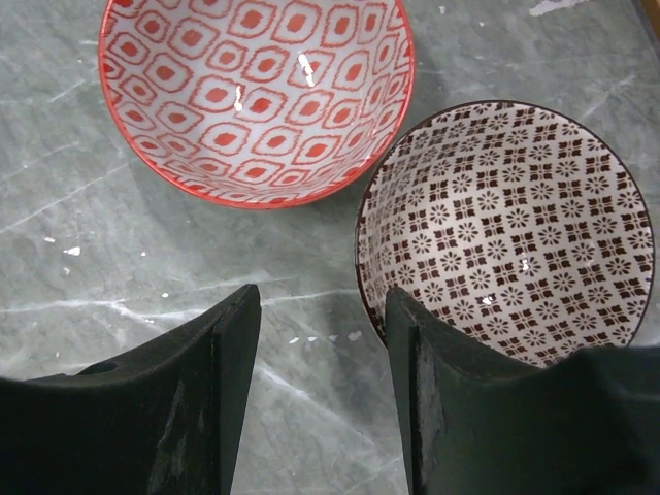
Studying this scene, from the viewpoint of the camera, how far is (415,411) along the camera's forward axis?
108 mm

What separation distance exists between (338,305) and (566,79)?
17.5cm

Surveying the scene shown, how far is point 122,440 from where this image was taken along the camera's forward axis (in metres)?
0.064

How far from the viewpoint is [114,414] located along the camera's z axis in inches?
2.41

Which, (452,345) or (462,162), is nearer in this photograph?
(452,345)

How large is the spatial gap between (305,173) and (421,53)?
9.7 cm

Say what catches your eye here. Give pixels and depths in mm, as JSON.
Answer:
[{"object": "brown-patterned bowl", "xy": [505, 228], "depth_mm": 192}, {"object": "red bowl", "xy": [259, 93], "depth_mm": 198}]

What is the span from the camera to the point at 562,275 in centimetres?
18.0

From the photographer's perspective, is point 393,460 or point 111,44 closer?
point 111,44

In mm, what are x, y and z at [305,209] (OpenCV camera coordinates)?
(-16, -18, 206)

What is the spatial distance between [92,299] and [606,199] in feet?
0.776

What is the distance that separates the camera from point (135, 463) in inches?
2.75

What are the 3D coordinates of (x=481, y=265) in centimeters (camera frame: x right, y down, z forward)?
(6.9, 1.0, 19.6)

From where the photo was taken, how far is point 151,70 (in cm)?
16.7

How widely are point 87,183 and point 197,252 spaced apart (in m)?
0.064

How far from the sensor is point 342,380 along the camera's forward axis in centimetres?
20.3

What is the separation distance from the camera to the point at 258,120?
197 mm

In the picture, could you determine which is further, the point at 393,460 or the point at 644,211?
the point at 393,460
